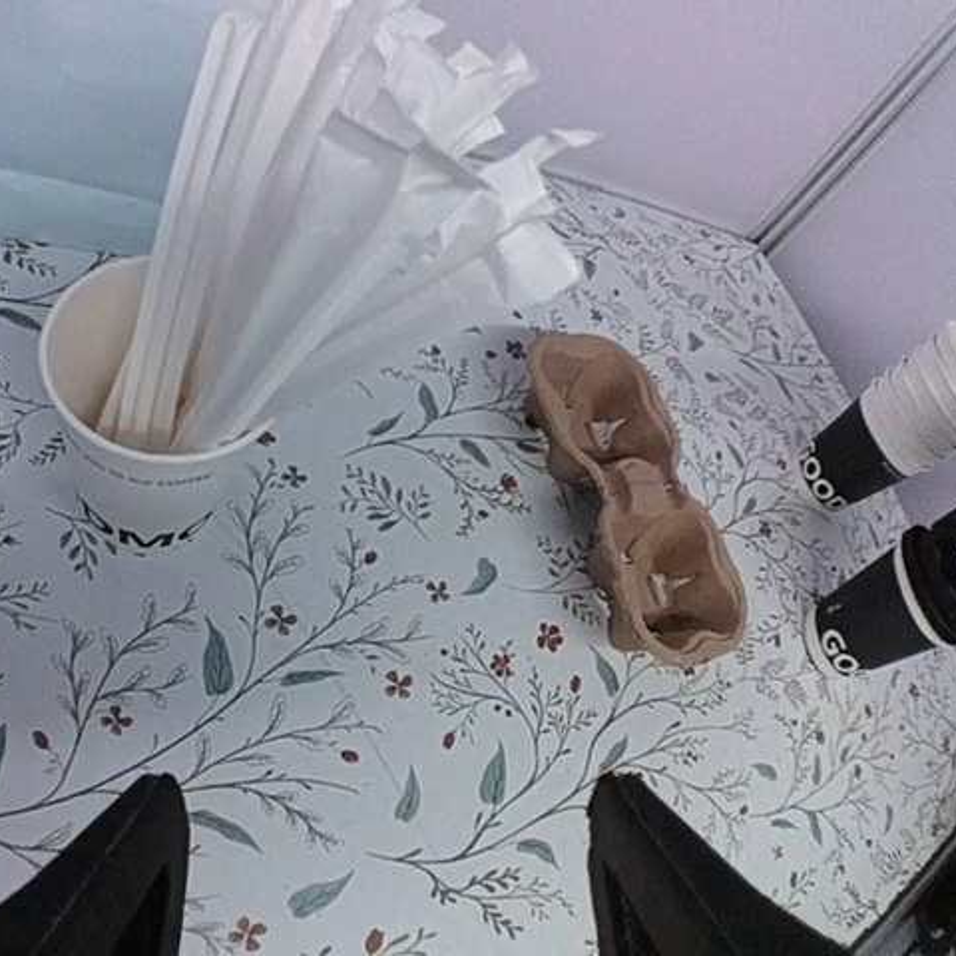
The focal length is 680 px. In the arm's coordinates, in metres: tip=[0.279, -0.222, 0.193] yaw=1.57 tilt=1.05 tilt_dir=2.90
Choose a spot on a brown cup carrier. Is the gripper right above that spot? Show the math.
Brown cup carrier: pixel (664, 568)
Where the gripper would land: (209, 825)
Error right in the picture ≈ 0.256 m
Error up in the picture ≈ 0.151 m
Picture right, in the arm's axes = (cos(yaw), sin(yaw)) = (cos(1.57), sin(1.57)) = (0.001, 1.000)
Picture up, in the arm's axes = (-sin(yaw), cos(yaw)) = (-1.000, 0.001)
Move = error right × picture right + error up × picture up = 0.256 × (0.001, 1.000) + 0.151 × (-1.000, 0.001) = (-0.151, 0.256) m
New position = tip + move = (0.279, -0.222) + (-0.151, 0.256) = (0.128, 0.034) m
Distance to move = √((-0.151)² + 0.256²) = 0.297 m
Lined up (within 0.02 m)? 0.297 ≥ 0.02, so no
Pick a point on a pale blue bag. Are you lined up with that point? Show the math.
Pale blue bag: pixel (76, 88)
Where the gripper would land: (209, 825)
Error right in the picture ≈ -0.128 m
Error up in the picture ≈ 0.283 m
Picture right, in the arm's axes = (cos(yaw), sin(yaw)) = (cos(1.57), sin(1.57)) = (0.001, 1.000)
Picture up, in the arm's axes = (-sin(yaw), cos(yaw)) = (-1.000, 0.001)
Move = error right × picture right + error up × picture up = -0.128 × (0.001, 1.000) + 0.283 × (-1.000, 0.001) = (-0.283, -0.128) m
New position = tip + move = (0.279, -0.222) + (-0.283, -0.128) = (-0.004, -0.350) m
Distance to move = √((-0.283)² + (-0.128)²) = 0.311 m
Lined up (within 0.02 m)? 0.311 ≥ 0.02, so no
